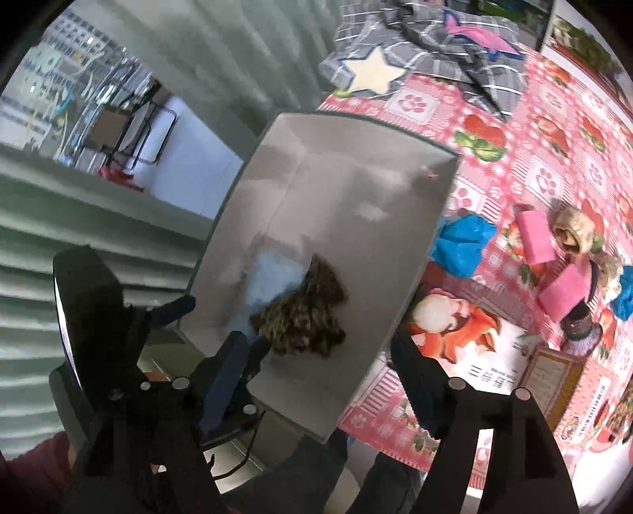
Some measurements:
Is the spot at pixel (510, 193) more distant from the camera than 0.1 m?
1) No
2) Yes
2) Yes
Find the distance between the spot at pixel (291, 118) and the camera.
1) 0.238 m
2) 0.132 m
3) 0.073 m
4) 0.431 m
1) 0.238 m
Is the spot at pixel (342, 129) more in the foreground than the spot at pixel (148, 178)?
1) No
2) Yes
2) Yes
